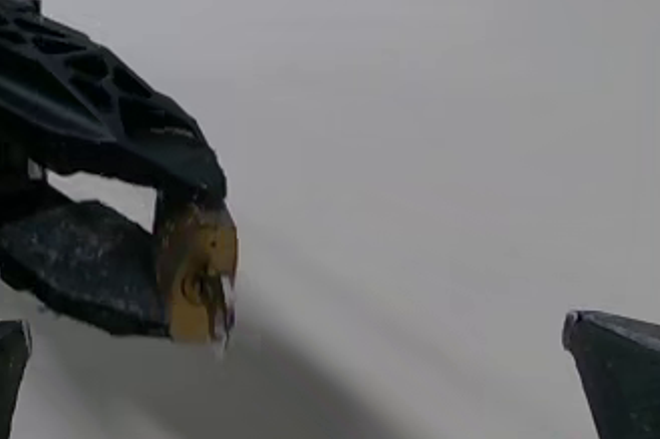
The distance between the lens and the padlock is 13.4 cm.
